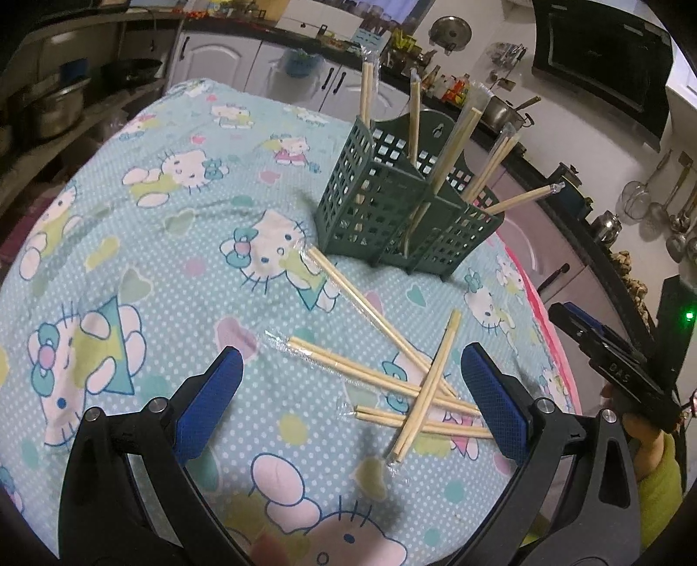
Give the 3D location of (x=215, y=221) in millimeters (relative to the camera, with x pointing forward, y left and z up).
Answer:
(219, 120, 50)

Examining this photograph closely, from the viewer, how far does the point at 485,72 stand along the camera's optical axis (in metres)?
1.28

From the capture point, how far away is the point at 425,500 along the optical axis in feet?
0.45

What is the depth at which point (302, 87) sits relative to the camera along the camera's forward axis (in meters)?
1.06

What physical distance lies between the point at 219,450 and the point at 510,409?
143mm

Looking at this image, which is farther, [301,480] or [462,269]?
[462,269]

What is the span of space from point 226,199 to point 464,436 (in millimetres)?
313

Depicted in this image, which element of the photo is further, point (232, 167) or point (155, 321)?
point (232, 167)

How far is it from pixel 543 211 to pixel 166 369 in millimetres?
783

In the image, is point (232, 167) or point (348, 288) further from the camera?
point (232, 167)

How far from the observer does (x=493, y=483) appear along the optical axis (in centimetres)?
16.1

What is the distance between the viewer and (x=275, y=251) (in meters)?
0.23

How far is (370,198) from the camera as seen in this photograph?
0.708ft

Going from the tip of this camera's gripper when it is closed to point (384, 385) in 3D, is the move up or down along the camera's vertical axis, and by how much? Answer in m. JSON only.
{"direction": "down", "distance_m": 0.045}

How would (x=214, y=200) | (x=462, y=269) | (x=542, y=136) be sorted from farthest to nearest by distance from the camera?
(x=542, y=136) → (x=462, y=269) → (x=214, y=200)

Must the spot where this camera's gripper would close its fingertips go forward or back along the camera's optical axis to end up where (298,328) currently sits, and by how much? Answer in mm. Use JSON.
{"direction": "forward", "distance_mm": 60}

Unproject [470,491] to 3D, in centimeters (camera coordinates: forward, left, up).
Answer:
(15.0, -10.1, -17.6)

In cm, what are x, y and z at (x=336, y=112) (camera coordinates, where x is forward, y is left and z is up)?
(119.9, 5.8, 85.1)

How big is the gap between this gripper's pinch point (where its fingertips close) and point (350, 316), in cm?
9.0

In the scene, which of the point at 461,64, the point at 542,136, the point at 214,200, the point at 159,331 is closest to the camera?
the point at 159,331

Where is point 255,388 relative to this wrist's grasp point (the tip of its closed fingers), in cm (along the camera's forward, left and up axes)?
(1.8, 5.7, -3.4)

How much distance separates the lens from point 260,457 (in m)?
0.12

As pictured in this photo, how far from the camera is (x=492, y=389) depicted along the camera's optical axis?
8.2 centimetres

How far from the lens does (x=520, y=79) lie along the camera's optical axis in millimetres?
1058

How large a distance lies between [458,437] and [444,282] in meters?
0.19

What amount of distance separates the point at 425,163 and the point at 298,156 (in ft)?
0.64

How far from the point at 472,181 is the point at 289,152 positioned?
26.2cm
